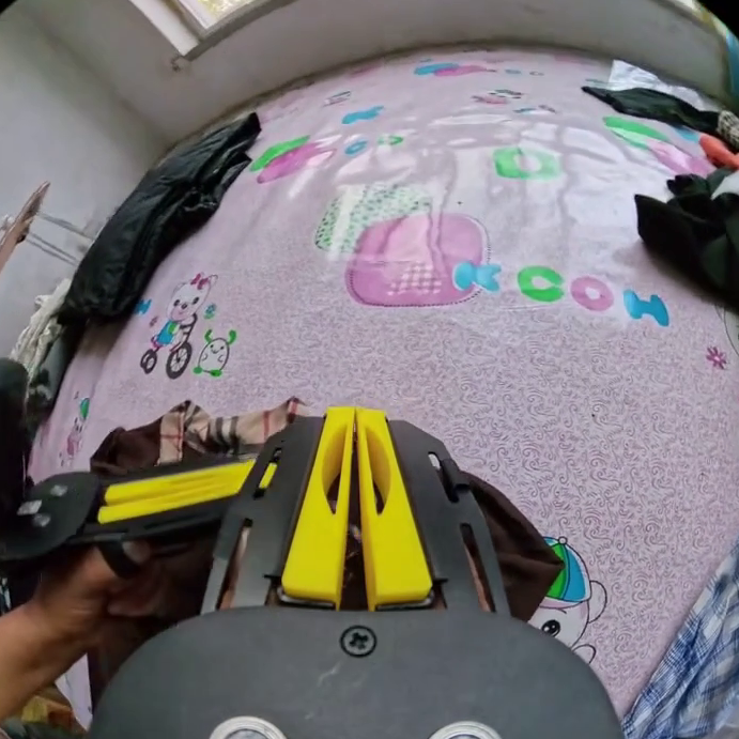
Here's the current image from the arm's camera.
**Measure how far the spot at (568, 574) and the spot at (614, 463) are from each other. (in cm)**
8.8 cm

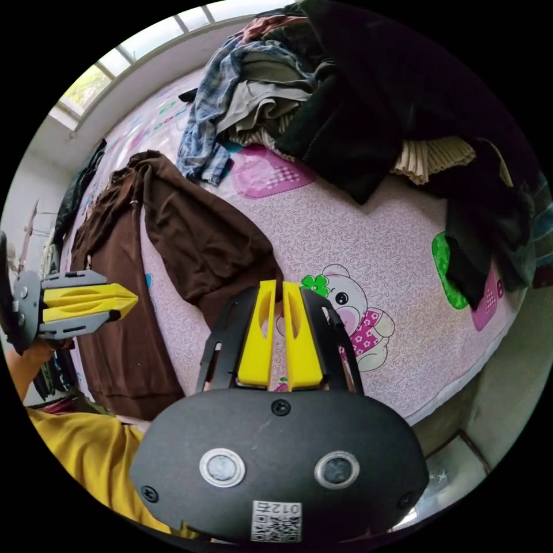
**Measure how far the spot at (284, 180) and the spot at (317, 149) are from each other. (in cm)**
7.3 cm

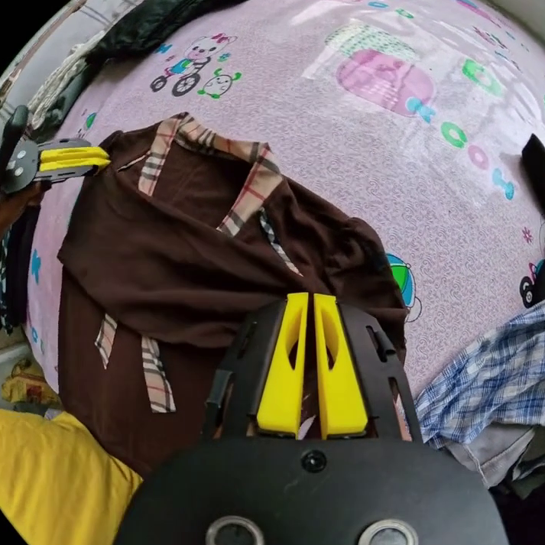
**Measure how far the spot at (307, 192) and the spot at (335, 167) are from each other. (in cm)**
5.6 cm

